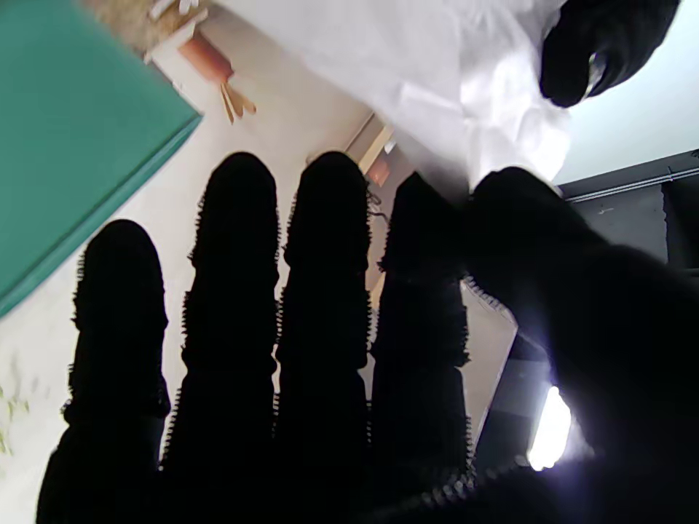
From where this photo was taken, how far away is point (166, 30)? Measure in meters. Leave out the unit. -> 0.555
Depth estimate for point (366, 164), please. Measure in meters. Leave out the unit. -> 0.918
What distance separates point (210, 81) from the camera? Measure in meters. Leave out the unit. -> 0.754
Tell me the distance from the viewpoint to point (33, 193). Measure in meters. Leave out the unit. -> 0.251
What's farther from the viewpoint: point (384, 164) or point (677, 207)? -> point (677, 207)
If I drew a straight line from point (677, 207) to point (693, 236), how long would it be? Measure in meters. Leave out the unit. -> 0.226
